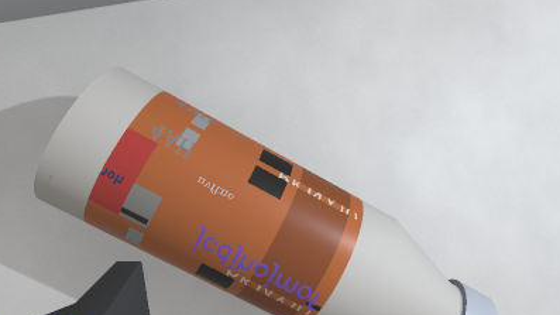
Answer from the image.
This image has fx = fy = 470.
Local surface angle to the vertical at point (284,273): 62 degrees
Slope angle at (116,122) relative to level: 11 degrees
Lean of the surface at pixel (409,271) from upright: 63 degrees
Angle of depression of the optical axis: 76 degrees
